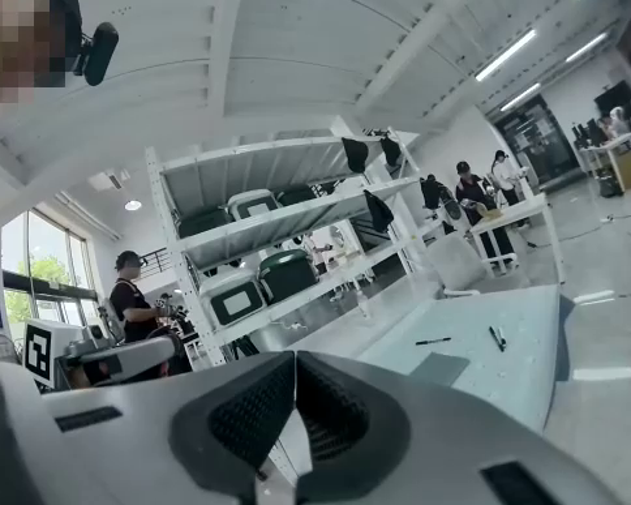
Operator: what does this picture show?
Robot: it's a tilted wide-angle view from a gripper in a bright, white workspace with shelves of bins, tables and a few people working.
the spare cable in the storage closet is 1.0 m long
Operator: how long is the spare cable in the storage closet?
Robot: 1.0 m
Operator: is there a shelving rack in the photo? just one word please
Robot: yes
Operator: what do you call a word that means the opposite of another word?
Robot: an antonym
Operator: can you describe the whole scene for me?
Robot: a gripper with dark textured fingers fills the bottom of the view, with a pale table to the right holding a couple of pen-like items. behind it is a white metal rack with bins on it, and several people are around the room. there are big windows on the left and strip lights on the ceiling at the upper right.
Operator: What's the distance from my viewpoint to the point at x=450, y=369 (cm)? Round it. Format: JSON
Robot: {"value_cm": 50}
